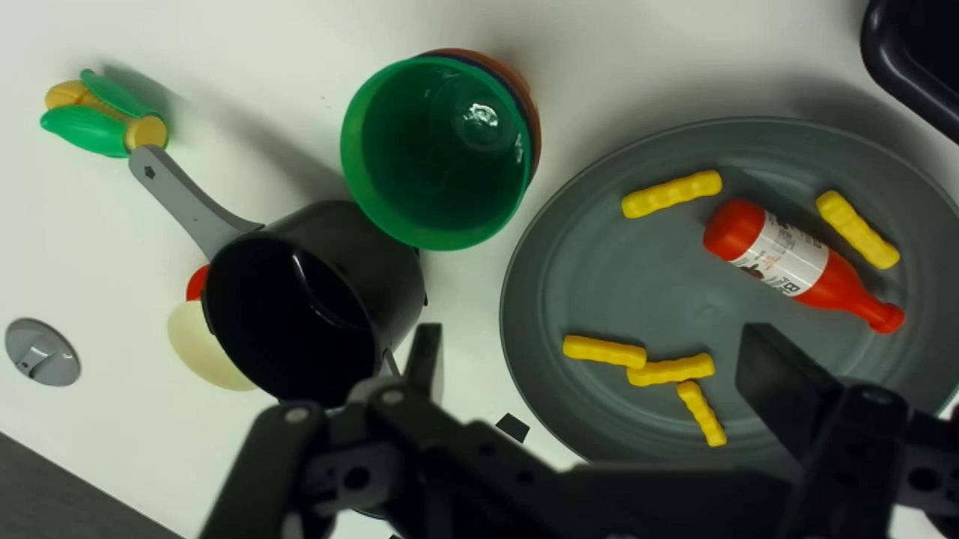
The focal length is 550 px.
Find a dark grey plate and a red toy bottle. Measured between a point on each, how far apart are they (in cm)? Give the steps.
Dark grey plate: at (554, 217), depth ≈ 31.1 cm
Red toy bottle: at (787, 257), depth ≈ 28.0 cm
Difference in the image plane ≈ 11.7 cm
Depth difference = 31.1 - 28.0 = 3.1 cm
Straight-line distance = sqrt(difference in the image plane^2 + depth difference^2) = sqrt(11.7^2 + 3.1^2) = 12.1 cm
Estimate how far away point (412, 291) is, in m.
0.345
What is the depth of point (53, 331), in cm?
49.1
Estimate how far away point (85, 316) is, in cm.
47.7
